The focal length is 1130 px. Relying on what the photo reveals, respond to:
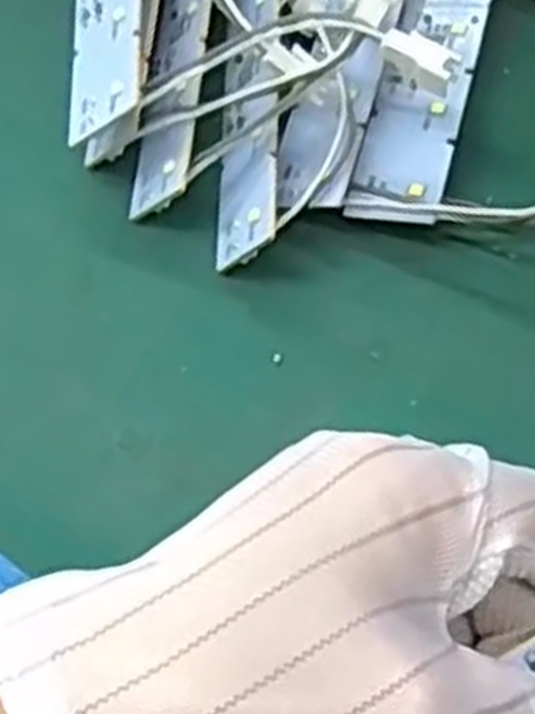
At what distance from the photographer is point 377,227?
0.941ft

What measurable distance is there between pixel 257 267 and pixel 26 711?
5.58 inches

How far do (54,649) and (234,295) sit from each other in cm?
12.7

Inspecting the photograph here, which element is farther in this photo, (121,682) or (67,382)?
(67,382)

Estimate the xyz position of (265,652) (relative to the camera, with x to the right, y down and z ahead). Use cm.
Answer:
(0.0, 4.6, 17.6)

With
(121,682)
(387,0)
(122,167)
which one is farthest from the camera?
(122,167)

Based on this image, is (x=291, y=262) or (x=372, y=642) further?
(x=291, y=262)

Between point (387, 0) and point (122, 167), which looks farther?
point (122, 167)

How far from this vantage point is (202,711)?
17.3cm

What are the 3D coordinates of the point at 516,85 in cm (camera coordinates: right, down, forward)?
(6.8, -7.4, 30.2)

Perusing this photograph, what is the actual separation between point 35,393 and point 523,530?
13.1cm

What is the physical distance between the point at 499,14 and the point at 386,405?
0.375 ft

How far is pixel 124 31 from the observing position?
289mm

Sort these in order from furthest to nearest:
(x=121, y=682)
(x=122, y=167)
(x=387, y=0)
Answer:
(x=122, y=167), (x=387, y=0), (x=121, y=682)

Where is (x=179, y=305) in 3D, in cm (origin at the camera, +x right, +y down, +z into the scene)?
(-2.2, -1.3, 28.9)

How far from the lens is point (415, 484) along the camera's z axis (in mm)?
198

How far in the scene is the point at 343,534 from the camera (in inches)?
7.41

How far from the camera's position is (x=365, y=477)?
0.644 ft

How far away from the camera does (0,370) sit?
0.924 ft

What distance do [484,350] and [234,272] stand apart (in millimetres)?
66

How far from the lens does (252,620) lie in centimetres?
17.9

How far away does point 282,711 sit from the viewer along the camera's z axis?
17.3 centimetres

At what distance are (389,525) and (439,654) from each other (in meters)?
0.02
